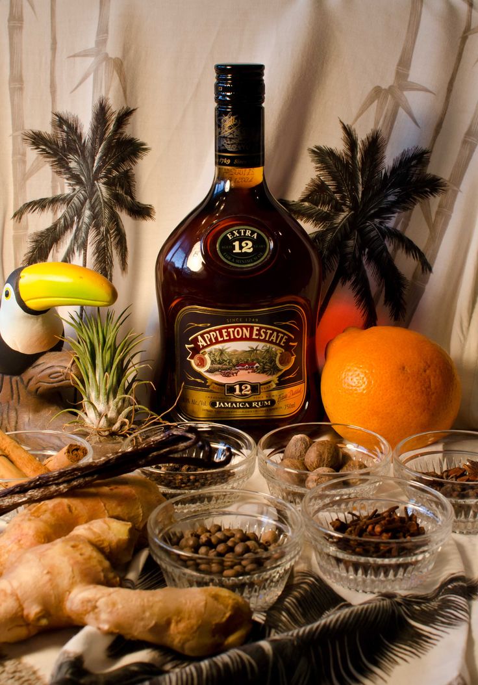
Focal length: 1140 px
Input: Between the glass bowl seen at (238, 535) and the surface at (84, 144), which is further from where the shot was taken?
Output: surface at (84, 144)
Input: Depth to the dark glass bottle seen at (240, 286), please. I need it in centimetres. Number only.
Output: 77
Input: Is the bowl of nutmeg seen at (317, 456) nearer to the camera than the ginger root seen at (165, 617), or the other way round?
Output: ginger root
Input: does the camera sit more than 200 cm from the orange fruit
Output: no
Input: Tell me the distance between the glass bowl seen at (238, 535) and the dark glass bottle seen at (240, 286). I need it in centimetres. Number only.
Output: 20
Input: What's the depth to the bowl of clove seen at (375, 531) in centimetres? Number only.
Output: 64
